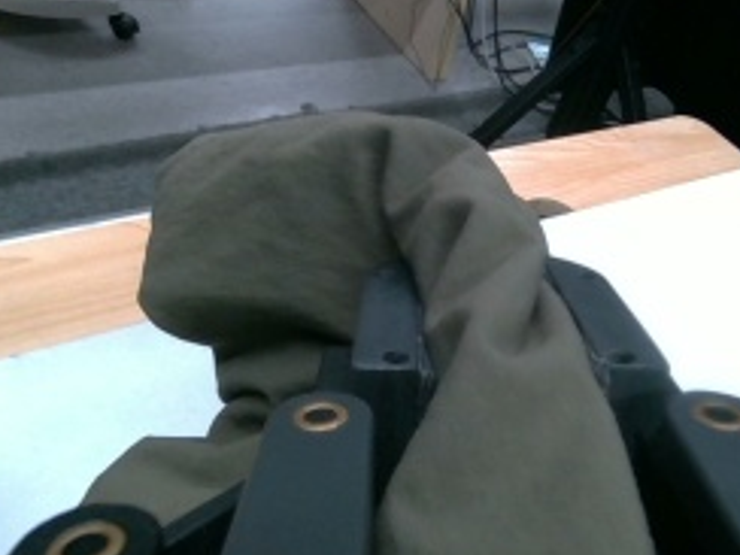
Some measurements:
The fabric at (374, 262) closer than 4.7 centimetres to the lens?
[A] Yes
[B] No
B
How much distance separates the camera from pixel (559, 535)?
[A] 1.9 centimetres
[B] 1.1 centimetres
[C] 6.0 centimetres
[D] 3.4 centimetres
C
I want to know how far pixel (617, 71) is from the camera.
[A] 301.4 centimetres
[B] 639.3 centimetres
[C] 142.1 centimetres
C
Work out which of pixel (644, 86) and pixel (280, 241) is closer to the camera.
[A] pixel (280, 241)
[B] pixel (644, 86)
A
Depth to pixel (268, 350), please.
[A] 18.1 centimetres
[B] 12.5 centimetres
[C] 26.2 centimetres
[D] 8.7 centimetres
B
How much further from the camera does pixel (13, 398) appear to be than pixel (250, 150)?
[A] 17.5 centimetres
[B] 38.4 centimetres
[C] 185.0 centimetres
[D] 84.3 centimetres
A
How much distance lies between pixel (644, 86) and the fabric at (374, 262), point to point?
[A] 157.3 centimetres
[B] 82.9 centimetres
A
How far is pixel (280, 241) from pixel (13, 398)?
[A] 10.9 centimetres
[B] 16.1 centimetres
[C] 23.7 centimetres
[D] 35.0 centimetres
C
